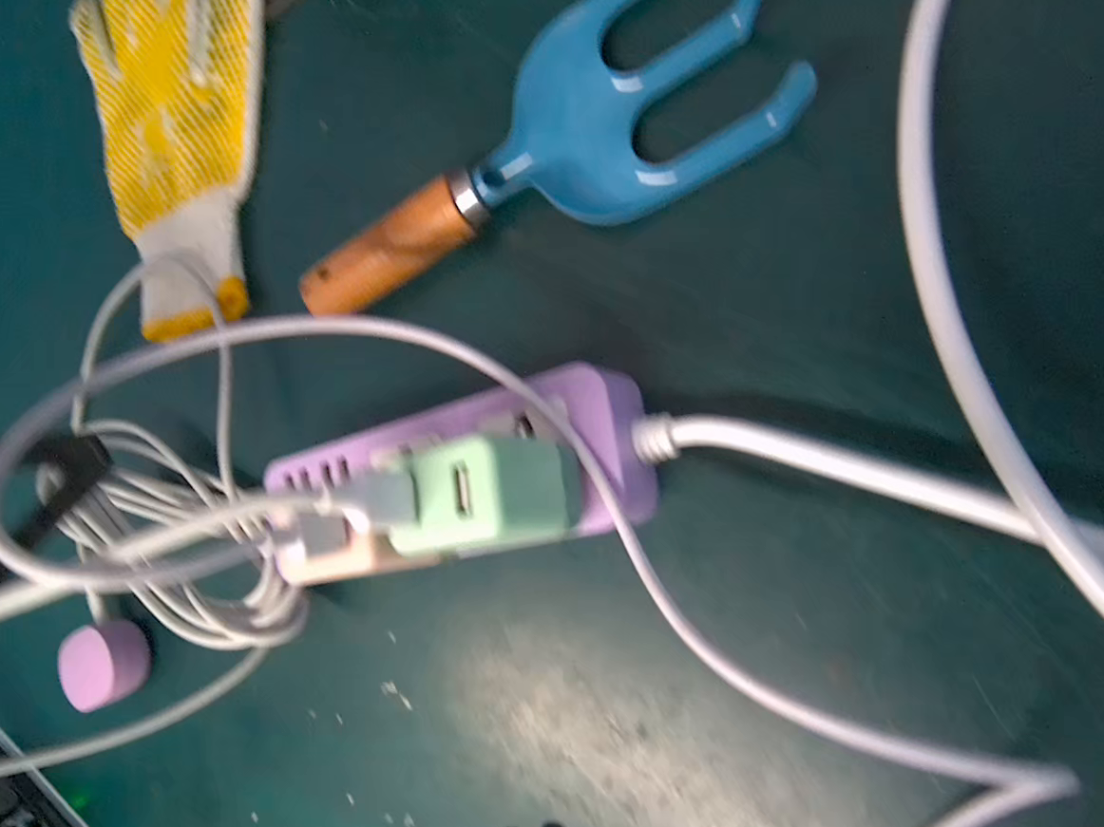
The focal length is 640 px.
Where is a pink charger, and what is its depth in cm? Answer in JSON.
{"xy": [102, 661], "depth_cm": 36.1}
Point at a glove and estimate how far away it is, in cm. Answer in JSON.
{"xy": [171, 32], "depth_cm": 31.6}
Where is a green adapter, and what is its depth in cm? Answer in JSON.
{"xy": [494, 487], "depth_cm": 16.5}
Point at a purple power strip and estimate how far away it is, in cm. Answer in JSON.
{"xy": [602, 400], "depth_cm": 19.5}
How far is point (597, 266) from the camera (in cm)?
22.5
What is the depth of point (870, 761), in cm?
19.1
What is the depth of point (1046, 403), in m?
0.167
